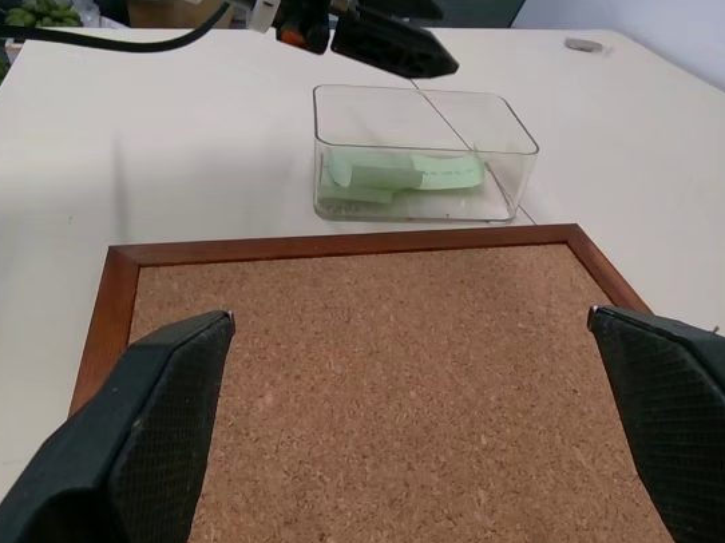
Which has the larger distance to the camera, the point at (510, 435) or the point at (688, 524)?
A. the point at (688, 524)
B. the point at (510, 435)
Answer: B. the point at (510, 435)
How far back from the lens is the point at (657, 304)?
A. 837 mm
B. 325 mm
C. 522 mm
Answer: B. 325 mm
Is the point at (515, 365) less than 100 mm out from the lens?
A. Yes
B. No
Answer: B. No
